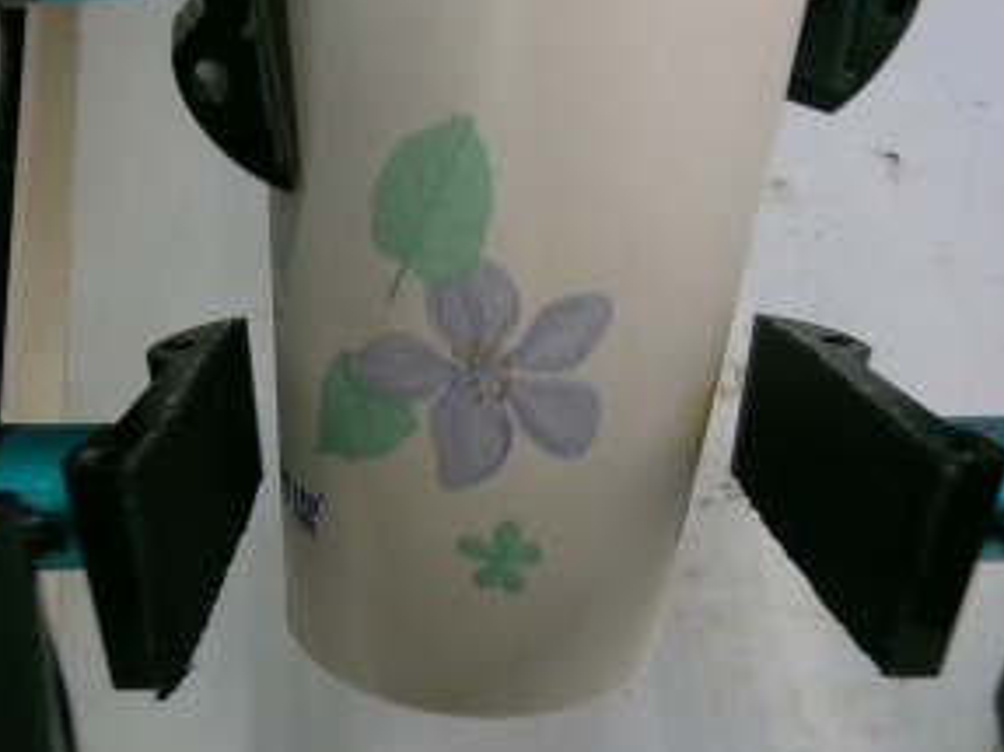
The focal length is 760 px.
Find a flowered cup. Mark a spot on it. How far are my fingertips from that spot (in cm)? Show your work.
Where the fingertips would meet: pixel (496, 452), depth ≈ 11.2 cm
Flowered cup: pixel (512, 225), depth ≈ 6.2 cm
Forward = object depth − fingertip depth = 6.2 − 11.2 = -5.0 cm
Right of the fingertips ≈ -0.3 cm
Down from the fingertips ≈ -2.2 cm
Distance = √(forward² + right² + down²) = √((-5.0)² + (-0.3)² + (-2.2)²) = 5.5 cm
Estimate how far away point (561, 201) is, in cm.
6.2
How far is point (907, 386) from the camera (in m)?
0.223
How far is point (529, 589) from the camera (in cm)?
7.6
